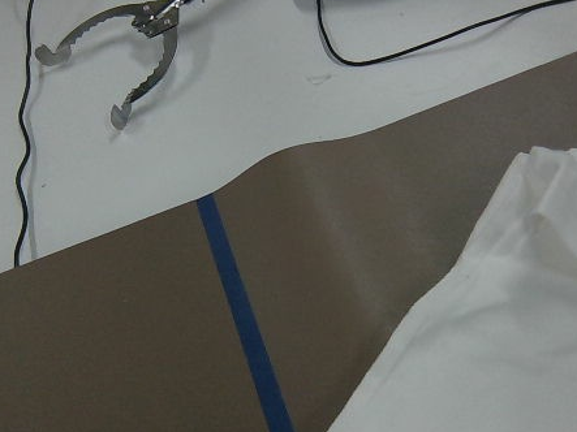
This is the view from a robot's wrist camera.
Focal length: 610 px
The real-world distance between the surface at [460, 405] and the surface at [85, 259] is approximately 20.7 cm.
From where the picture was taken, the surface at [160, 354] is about 28.8 cm away.
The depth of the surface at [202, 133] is 52.5 cm.
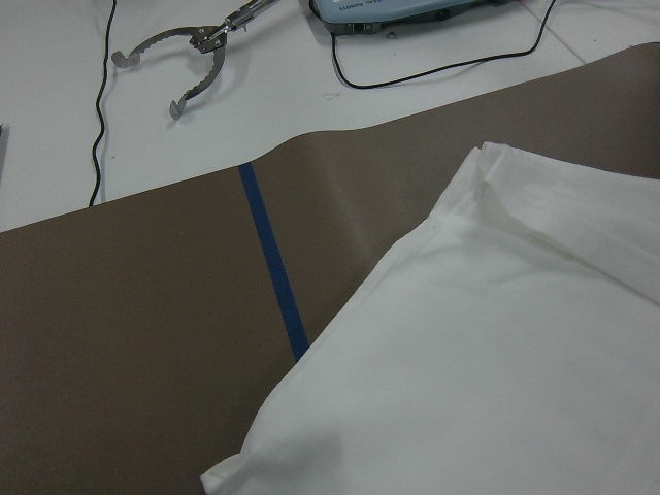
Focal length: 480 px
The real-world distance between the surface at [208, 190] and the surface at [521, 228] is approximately 21.7 cm.
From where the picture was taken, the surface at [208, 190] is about 34.9 cm away.
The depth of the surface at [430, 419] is 25.0 cm.
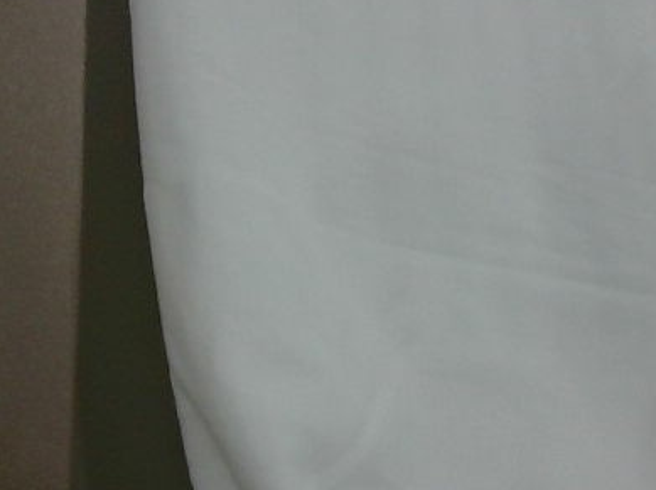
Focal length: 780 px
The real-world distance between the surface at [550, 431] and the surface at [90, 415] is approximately 14.0 cm.
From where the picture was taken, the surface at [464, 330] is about 22.7 cm away.
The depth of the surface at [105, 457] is 16.2 cm.
